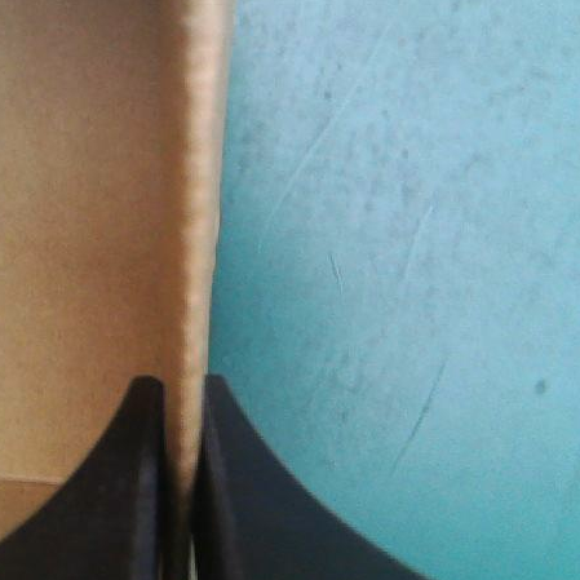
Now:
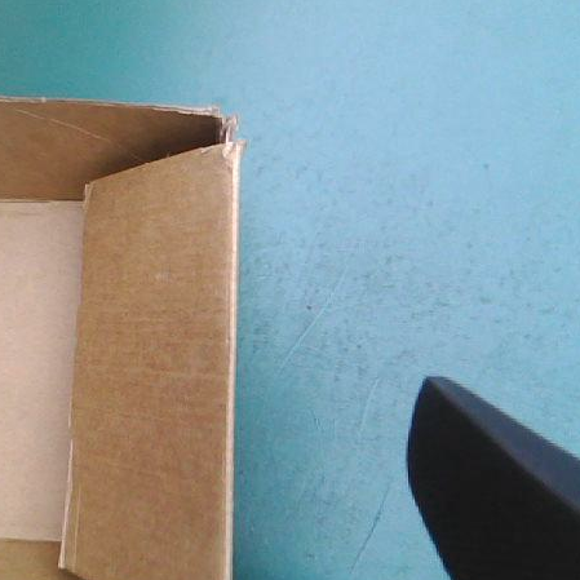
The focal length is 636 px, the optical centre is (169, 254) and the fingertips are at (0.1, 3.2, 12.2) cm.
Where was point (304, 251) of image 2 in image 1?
out of view
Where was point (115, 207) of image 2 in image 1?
out of view
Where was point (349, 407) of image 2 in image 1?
[387, 249]
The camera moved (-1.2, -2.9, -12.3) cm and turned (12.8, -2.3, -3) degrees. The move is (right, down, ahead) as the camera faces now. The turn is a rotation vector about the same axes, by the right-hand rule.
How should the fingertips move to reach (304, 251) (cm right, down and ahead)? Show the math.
In image 1: out of view, so can't triangulate
Depth ~ 33.7 cm
Right of the camera = (x - centre x) * depth / focal length = (304 - 169) * 33.7 / 636 = 7.2 cm
Down from the camera = (y - centre y) * depth / focal length = (251 - 254) * 33.7 / 636 = -0.2 cm
Offset = (right, down, depth) - fingertips = (7.2, -0.2, 33.7) - (0.1, 3.2, 12.2) = (7.1, -3.4, 21.5) cm
Is that point where the fingertips would close? no
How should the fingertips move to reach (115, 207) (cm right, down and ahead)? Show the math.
In image 1: out of view, so can't triangulate
Depth ~ 29.0 cm
Right of the camera = (x - centre x) * depth / focal length = (115 - 169) * 29.0 / 636 = -2.5 cm
Down from the camera = (y - centre y) * depth / focal length = (207 - 254) * 29.0 / 636 = -2.1 cm
Offset = (right, down, depth) - fingertips = (-2.5, -2.1, 29.0) - (0.1, 3.2, 12.2) = (-2.6, -5.3, 16.8) cm
Is that point where the fingertips would close? no
